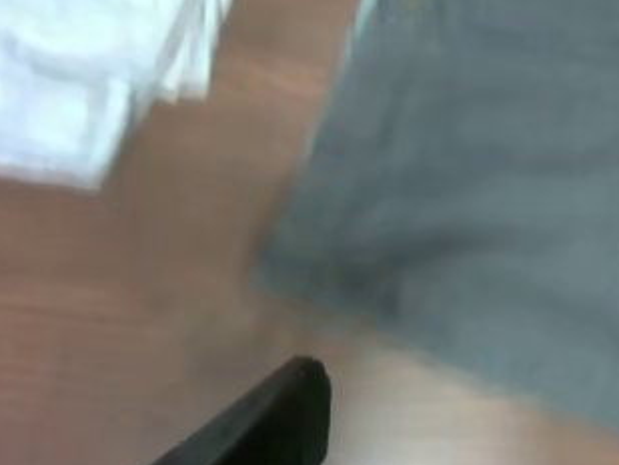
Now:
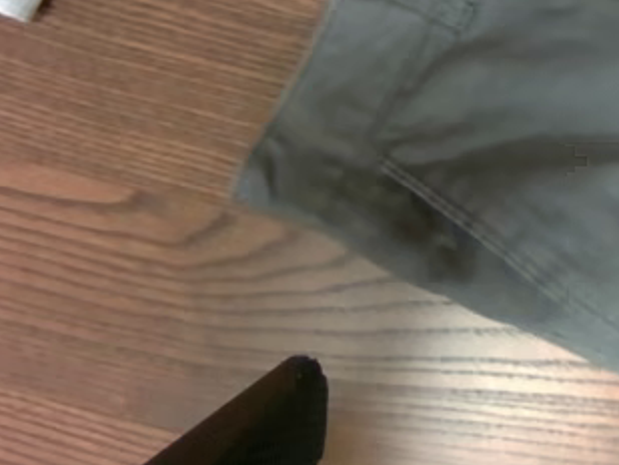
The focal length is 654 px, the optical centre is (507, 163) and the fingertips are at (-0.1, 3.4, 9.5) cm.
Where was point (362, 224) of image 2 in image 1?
[333, 286]
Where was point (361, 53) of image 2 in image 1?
[322, 192]
